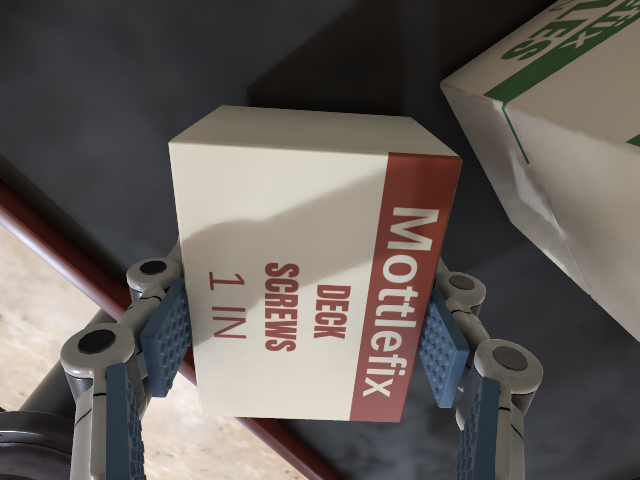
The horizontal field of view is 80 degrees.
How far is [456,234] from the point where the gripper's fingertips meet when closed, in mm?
74

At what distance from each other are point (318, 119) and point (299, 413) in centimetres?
9.9

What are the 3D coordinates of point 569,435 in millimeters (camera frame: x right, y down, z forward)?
(152, 119, 235)

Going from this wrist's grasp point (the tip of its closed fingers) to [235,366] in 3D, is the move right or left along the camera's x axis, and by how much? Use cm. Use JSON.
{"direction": "left", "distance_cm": 2.3}

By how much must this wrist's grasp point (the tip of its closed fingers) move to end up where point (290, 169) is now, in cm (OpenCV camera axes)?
(-0.3, -3.0, -4.7)

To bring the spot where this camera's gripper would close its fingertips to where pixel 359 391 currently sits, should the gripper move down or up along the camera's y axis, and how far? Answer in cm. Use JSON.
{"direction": "down", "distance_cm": 3.7}

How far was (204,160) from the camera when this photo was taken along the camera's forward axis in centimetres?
9.1

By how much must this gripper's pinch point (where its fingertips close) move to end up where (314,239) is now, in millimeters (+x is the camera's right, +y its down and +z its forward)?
(3, -14, -38)

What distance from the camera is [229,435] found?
169.7cm

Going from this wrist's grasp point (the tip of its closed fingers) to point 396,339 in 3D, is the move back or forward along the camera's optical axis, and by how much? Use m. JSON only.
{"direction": "back", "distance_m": 0.022}

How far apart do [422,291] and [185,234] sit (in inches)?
2.62

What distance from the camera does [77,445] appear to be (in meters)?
0.074

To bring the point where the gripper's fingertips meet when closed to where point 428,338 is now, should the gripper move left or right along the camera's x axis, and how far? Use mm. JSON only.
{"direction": "right", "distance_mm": 37}

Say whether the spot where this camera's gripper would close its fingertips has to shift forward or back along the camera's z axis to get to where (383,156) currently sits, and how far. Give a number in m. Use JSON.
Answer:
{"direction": "back", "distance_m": 0.048}

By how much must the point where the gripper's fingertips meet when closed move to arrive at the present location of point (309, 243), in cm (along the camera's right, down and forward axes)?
(0.1, -1.2, -3.8)

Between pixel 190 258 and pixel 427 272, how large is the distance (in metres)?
0.065

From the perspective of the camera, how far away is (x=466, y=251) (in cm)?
17.5

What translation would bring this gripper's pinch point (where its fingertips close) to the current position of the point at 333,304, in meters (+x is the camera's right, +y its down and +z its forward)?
(0.008, 0.005, -0.029)

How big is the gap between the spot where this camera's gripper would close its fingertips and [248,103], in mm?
69

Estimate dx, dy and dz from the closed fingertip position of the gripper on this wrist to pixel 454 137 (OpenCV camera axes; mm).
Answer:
(57, -54, 12)
